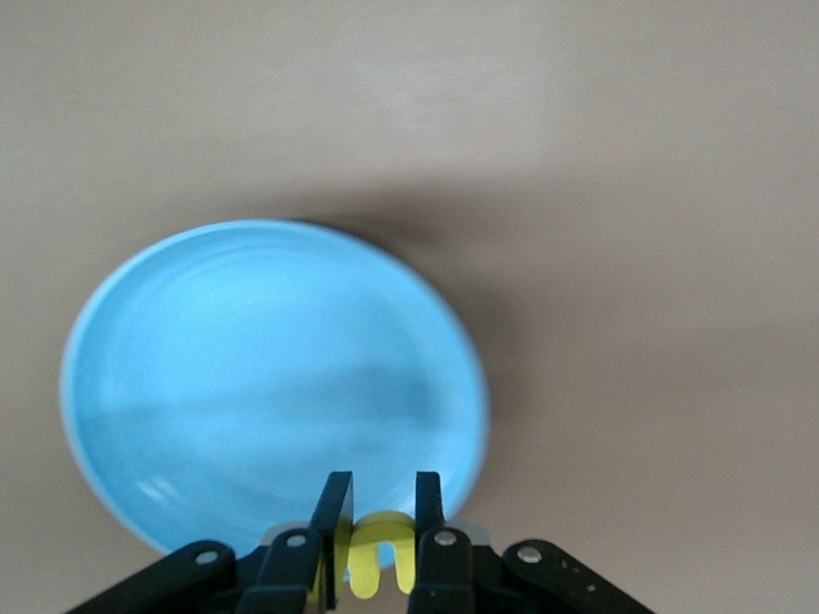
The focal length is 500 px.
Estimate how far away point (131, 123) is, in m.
0.21
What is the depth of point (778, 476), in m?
0.28
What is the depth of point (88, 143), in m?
0.21
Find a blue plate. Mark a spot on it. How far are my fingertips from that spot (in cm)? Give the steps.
Where the fingertips would meet: pixel (382, 499), depth: about 16.4 cm
Blue plate: pixel (257, 385), depth: about 24.8 cm
Ahead = object depth - fingertip depth = 24.8 - 16.4 = 8.4 cm
Right of the fingertips: about -6.7 cm
Down from the fingertips: about -2.6 cm
Distance = sqrt(ahead^2 + right^2 + down^2) = sqrt(8.4^2 + (-6.7)^2 + (-2.6)^2) = 11.1 cm
